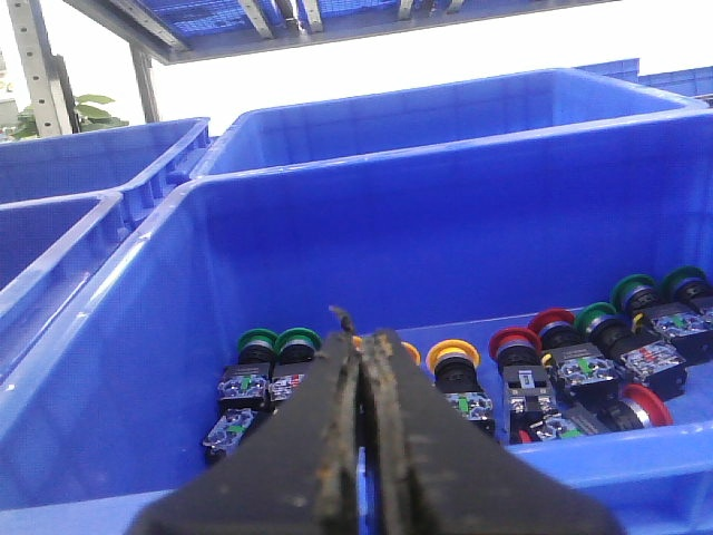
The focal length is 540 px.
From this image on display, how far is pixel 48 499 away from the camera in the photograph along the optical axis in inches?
7.65

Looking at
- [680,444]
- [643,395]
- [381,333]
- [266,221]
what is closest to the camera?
[381,333]

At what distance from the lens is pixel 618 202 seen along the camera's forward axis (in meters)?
0.437

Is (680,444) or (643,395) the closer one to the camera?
(680,444)

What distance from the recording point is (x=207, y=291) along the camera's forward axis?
41.0 cm

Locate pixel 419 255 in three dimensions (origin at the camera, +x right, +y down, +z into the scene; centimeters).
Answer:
(5.1, 1.1, 44.8)

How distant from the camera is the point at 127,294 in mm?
284

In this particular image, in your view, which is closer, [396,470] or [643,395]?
[396,470]

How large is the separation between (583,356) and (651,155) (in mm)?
167

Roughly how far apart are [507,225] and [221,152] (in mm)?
277

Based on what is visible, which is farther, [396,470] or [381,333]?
[381,333]

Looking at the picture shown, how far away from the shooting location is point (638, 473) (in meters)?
0.131

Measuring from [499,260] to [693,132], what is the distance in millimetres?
172

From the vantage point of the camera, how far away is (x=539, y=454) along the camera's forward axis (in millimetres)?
138

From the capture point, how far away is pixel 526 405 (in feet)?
1.122

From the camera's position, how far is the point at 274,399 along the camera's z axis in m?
0.375

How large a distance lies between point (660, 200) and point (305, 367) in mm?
308

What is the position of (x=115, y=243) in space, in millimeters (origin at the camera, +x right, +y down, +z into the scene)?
(-176, 1, 399)

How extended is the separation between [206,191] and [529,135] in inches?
9.88

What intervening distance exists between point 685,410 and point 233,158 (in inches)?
17.53

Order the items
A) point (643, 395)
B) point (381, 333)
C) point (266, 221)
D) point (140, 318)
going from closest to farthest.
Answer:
point (381, 333) → point (140, 318) → point (643, 395) → point (266, 221)

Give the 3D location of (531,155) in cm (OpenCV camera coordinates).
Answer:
(13.3, -6.7, 41.9)

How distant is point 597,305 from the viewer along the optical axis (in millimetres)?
416
